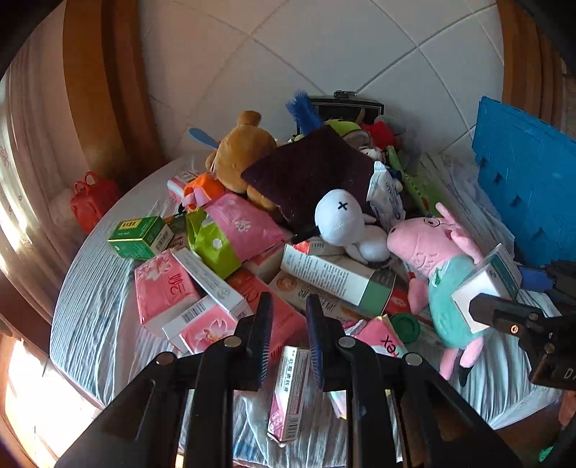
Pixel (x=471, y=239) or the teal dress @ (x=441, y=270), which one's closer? Pixel (x=471, y=239) is closer.
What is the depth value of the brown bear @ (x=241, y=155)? About 12.3 inches from the camera.
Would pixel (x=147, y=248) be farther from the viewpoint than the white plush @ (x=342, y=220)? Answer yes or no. yes
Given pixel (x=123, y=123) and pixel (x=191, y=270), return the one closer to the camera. The closer one is pixel (x=191, y=270).
